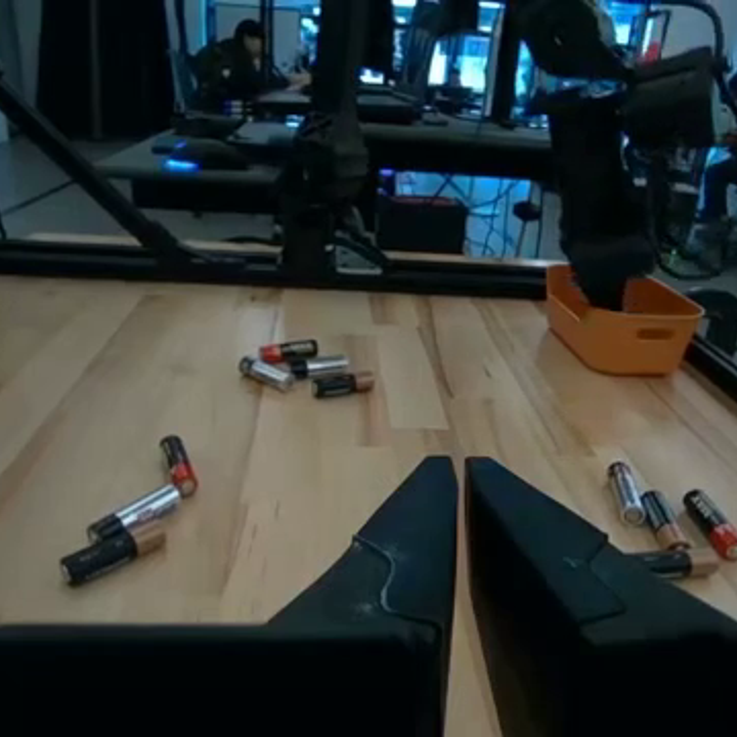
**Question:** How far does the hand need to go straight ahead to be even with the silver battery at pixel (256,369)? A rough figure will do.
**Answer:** 38 centimetres

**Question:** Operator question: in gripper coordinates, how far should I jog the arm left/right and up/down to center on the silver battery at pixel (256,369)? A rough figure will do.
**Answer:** Left by 11 centimetres, down by 12 centimetres

